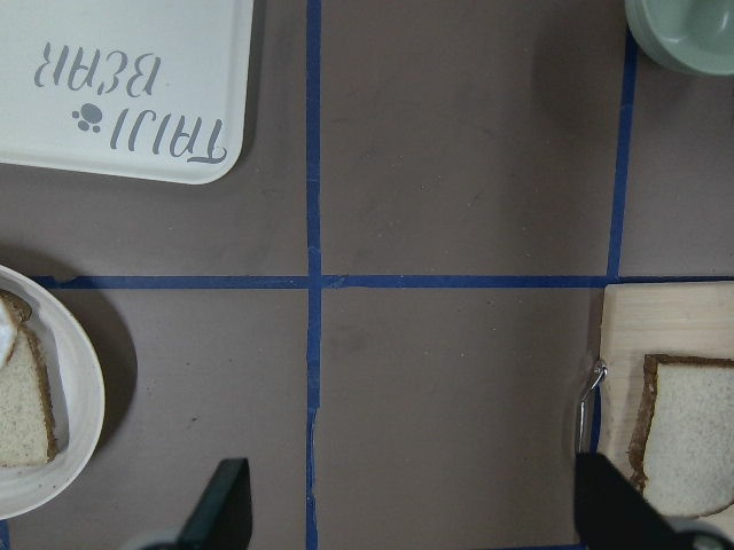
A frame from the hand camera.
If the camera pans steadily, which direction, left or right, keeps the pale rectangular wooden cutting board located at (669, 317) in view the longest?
Right.

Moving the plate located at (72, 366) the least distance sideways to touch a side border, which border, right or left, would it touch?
Left.

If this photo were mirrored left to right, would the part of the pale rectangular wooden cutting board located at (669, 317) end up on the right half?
No.

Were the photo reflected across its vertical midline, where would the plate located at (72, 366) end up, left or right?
Right.

